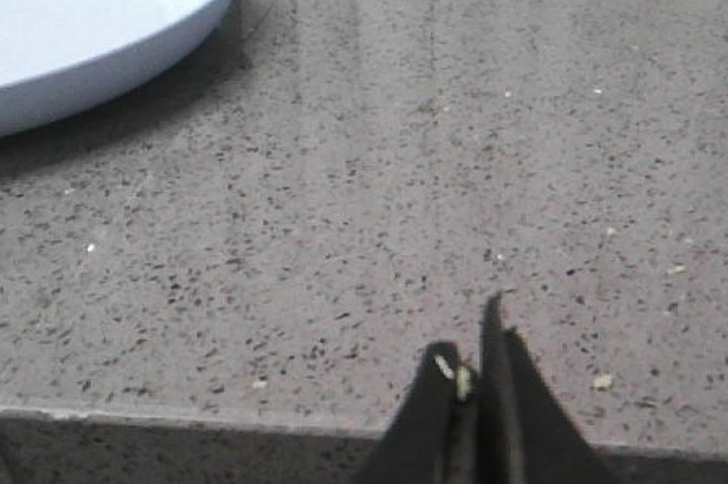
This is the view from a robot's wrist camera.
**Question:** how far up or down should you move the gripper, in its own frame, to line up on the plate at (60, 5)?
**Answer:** A correction of 1.6 cm up.

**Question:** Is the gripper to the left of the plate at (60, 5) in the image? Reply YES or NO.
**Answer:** NO

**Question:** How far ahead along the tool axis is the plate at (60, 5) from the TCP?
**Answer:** Roughly 27.6 cm ahead of the tips.

